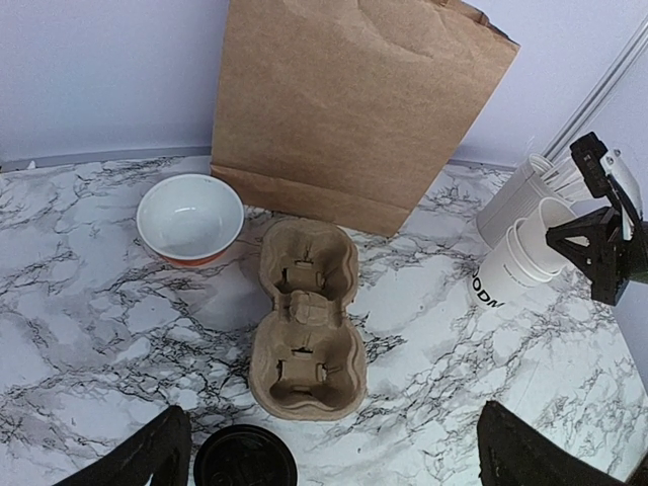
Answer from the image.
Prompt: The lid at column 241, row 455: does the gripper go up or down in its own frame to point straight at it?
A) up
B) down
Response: B)

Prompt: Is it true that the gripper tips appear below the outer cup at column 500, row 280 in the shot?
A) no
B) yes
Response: B)

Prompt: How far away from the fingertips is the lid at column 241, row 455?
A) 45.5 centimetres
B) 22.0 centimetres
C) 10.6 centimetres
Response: B)

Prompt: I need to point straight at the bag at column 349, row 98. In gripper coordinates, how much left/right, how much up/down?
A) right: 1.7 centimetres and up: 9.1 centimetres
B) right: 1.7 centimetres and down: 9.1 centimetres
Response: A)

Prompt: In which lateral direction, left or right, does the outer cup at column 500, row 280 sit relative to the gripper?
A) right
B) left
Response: A)

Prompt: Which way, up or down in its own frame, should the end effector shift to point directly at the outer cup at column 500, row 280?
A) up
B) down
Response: B)

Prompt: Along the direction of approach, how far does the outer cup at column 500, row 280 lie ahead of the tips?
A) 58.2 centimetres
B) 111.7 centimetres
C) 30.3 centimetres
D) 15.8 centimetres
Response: C)

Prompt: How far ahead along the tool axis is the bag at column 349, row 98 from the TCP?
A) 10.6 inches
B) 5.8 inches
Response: A)

